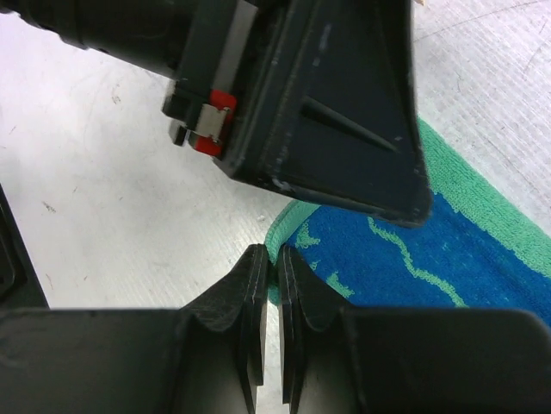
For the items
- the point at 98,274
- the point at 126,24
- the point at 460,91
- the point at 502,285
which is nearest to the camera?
the point at 126,24

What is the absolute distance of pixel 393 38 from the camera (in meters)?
0.099

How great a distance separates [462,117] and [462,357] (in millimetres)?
198

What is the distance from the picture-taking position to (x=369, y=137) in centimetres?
10.6

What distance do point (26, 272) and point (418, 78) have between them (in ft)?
1.084

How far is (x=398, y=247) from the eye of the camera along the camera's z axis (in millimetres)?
179

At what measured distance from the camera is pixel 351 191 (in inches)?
4.27

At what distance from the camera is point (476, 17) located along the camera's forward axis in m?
0.199

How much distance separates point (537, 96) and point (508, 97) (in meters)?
0.014

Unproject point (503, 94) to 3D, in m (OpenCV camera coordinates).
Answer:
(0.129, -0.063, 0.189)

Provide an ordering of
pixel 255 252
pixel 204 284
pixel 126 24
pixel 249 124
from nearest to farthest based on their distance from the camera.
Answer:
pixel 249 124, pixel 126 24, pixel 255 252, pixel 204 284

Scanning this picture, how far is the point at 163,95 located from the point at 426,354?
0.272m

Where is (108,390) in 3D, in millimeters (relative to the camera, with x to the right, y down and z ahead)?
(-14, 16, 28)

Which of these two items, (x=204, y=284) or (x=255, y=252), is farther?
(x=204, y=284)

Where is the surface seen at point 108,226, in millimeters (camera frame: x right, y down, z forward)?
(-128, 16, 260)

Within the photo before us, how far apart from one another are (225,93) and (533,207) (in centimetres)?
17.2

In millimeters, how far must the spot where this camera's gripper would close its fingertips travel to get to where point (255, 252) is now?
21

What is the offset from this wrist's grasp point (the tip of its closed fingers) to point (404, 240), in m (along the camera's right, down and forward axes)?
(0.072, -0.001, 0.029)

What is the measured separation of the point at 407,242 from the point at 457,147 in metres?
0.065

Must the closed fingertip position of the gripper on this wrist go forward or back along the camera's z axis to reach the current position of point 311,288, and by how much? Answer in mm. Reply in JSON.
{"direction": "back", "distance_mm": 57}

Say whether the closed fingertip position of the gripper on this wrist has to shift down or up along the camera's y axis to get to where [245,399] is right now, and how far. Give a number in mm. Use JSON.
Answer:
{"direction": "down", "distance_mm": 21}

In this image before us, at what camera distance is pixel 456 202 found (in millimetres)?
174

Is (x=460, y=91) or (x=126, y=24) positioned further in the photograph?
(x=460, y=91)

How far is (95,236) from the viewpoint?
262 millimetres

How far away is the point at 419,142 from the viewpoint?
0.382 ft

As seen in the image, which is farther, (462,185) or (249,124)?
(462,185)

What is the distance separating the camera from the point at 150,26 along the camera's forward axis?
0.345ft
